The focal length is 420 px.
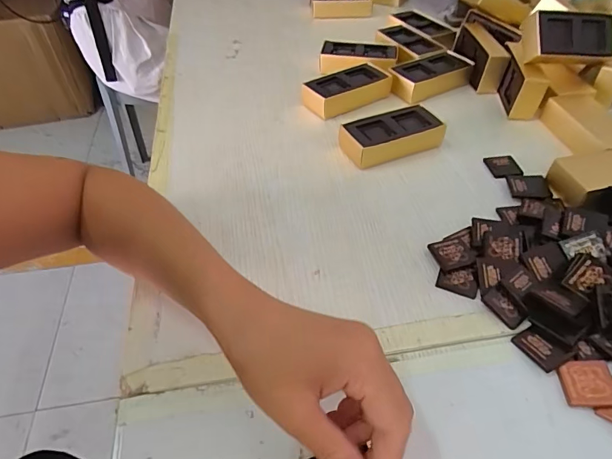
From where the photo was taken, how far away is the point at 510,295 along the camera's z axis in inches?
13.50

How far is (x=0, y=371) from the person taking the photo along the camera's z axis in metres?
1.109

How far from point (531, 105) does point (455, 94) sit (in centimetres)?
10.6

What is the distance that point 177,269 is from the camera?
0.280 m

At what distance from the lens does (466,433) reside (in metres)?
0.275

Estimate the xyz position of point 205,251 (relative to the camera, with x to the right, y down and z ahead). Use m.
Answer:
(-0.069, 0.015, 0.290)

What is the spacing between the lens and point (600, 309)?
0.326 metres

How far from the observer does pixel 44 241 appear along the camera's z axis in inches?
12.44

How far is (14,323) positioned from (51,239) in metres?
1.138

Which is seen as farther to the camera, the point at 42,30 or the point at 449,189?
the point at 42,30

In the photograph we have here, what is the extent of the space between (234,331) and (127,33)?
1.196 metres

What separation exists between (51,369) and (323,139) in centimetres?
104.5

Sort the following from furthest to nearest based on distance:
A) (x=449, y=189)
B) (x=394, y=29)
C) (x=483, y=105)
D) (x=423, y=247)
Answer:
(x=394, y=29) → (x=483, y=105) → (x=449, y=189) → (x=423, y=247)

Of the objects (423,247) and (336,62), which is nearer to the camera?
(423,247)

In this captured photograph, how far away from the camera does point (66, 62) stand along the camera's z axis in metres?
1.945

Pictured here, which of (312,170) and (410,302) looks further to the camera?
(312,170)

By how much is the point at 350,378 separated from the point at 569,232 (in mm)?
273

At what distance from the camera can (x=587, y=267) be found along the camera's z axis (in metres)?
0.342

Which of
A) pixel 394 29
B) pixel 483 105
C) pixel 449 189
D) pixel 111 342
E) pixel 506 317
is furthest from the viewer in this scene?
pixel 111 342

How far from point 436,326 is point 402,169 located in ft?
0.676

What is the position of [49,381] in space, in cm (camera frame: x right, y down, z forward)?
(-67.5, 39.9, 110.2)

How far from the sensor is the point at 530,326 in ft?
1.099

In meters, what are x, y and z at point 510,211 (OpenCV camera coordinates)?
(0.209, -0.018, 0.427)
